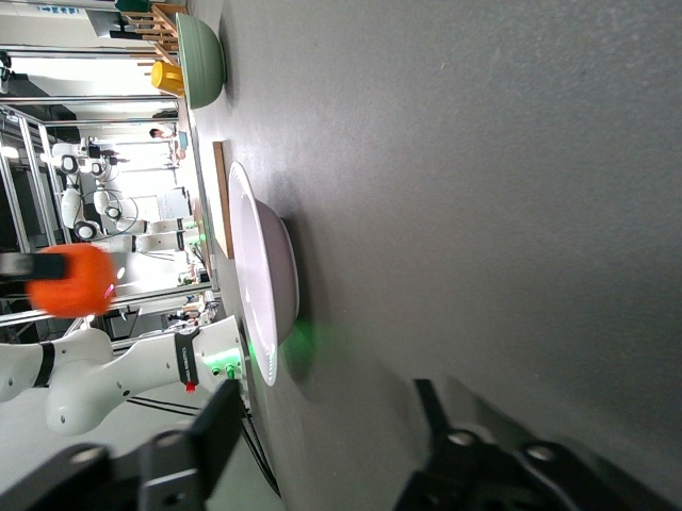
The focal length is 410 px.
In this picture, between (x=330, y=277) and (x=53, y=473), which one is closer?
(x=53, y=473)

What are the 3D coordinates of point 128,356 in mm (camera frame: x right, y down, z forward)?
(-458, 210, 869)

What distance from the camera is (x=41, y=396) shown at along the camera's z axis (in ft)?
2.79

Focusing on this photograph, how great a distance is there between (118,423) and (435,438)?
1.02 meters

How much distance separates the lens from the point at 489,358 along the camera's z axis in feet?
0.46

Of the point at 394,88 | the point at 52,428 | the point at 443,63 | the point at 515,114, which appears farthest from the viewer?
the point at 52,428

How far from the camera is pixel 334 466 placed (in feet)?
1.16

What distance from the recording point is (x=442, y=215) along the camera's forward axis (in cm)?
15.2

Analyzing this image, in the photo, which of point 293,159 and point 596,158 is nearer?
point 596,158

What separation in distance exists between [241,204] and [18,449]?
2.763ft

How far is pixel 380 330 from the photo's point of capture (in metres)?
0.22

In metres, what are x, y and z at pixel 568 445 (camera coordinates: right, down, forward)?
(0.062, 0.052, 0.113)

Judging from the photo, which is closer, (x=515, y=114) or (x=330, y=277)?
(x=515, y=114)

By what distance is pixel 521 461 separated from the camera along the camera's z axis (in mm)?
103

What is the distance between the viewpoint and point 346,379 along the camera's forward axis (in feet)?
0.93

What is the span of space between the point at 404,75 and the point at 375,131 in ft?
0.11

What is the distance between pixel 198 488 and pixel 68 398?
86.6 cm

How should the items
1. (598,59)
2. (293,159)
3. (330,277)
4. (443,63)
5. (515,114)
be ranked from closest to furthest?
(598,59) → (515,114) → (443,63) → (330,277) → (293,159)

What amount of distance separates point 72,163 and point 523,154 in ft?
9.58

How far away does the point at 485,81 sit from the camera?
0.399 ft

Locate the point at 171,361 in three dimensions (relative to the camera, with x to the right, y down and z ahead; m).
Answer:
(-0.374, 0.226, 0.886)

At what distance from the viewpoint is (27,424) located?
851 mm

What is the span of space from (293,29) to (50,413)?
2.734 ft
